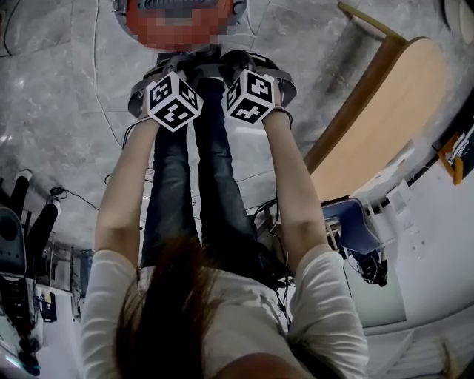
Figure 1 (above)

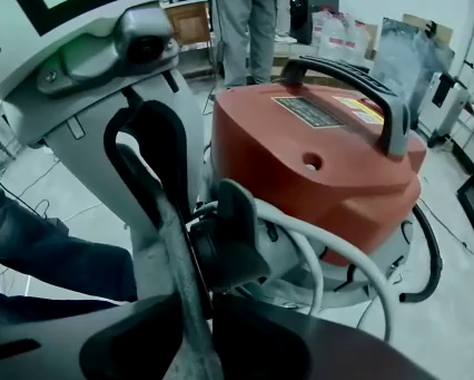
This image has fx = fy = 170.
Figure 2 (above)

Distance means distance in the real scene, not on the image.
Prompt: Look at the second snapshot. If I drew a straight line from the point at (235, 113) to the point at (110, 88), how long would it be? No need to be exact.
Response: They're about 9 cm apart.

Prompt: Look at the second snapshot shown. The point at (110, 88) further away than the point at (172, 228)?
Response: No

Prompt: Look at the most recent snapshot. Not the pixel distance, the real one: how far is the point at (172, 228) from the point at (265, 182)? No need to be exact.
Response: Around 7 cm, point to point.

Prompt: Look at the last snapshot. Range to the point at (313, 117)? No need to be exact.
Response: 14 cm.

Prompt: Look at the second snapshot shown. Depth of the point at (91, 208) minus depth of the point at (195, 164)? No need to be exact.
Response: The gap is 50 cm.

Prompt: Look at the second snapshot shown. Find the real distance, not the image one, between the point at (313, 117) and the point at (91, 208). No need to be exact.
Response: Approximately 92 cm.

